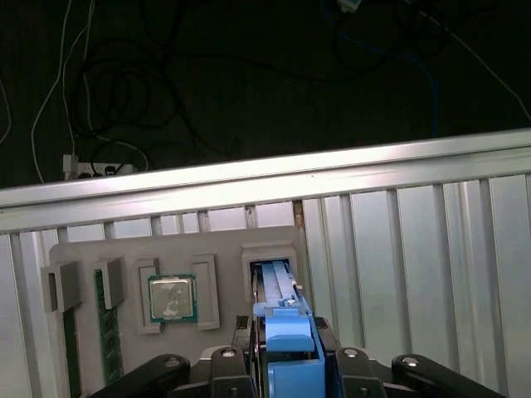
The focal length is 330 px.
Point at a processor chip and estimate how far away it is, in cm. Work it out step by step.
Location: (172, 299)
Edges: (148, 299), (195, 297)
Size in the image = √((195 - 148)² + (299 - 297)²) = 47 px
Real size ≈ 3.6 cm
Depth = focal length · real size / size in the image = 330 · 3.6 / 47 = 25.3 cm
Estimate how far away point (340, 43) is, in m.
1.090
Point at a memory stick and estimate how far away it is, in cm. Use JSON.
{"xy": [104, 332], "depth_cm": 24.8}
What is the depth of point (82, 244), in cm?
26.9
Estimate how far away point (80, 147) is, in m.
1.102
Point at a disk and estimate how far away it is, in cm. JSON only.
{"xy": [290, 349], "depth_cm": 11.6}
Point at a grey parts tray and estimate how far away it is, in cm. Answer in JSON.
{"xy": [225, 240], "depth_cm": 26.8}
